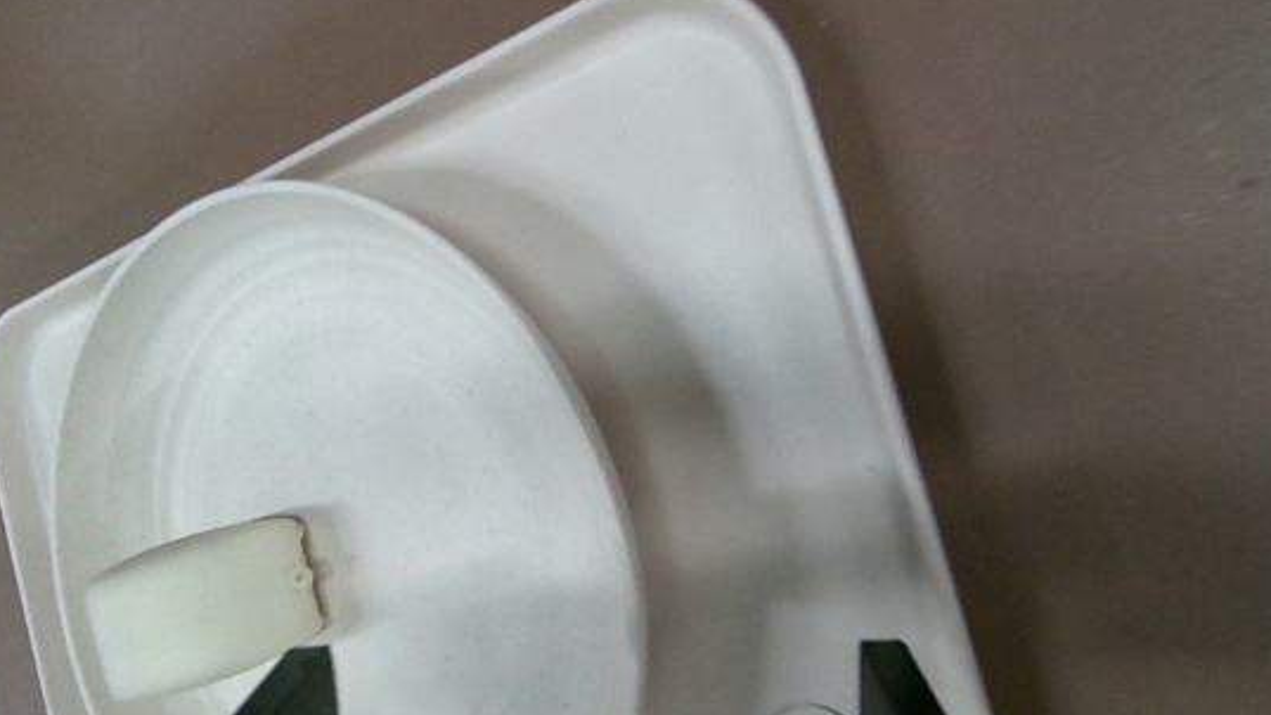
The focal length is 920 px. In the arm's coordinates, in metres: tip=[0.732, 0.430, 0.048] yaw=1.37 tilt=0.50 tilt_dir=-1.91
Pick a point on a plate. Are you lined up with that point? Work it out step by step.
Plate: at (370, 398)
Going straight down, the gripper lands at: (699, 591)
Error right in the picture ≈ -0.087 m
Error up in the picture ≈ 0.040 m
Picture right, in the arm's axes = (cos(yaw), sin(yaw)) = (cos(1.37), sin(1.37)) = (0.199, 0.980)
Picture up, in the arm's axes = (-sin(yaw), cos(yaw)) = (-0.980, 0.199)
Move = error right × picture right + error up × picture up = -0.087 × (0.199, 0.980) + 0.040 × (-0.980, 0.199) = (-0.057, -0.077) m
New position = tip + move = (0.732, 0.430) + (-0.057, -0.077) = (0.675, 0.353) m
Distance to move = √((-0.057)² + (-0.077)²) = 0.096 m
Lined up (within 0.02 m)? 0.096 ≥ 0.02, so no
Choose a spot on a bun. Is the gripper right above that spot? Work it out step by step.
Bun: at (218, 604)
Going straight down, the gripper lands at: (699, 591)
Error right in the picture ≈ -0.111 m
Error up in the picture ≈ -0.009 m
Picture right, in the arm's axes = (cos(yaw), sin(yaw)) = (cos(1.37), sin(1.37)) = (0.199, 0.980)
Picture up, in the arm's axes = (-sin(yaw), cos(yaw)) = (-0.980, 0.199)
Move = error right × picture right + error up × picture up = -0.111 × (0.199, 0.980) + (-0.009) × (-0.980, 0.199) = (-0.013, -0.111) m
New position = tip + move = (0.732, 0.430) + (-0.013, -0.111) = (0.719, 0.319) m
Distance to move = √((-0.013)² + (-0.111)²) = 0.112 m
Lined up (within 0.02 m)? 0.112 ≥ 0.02, so no
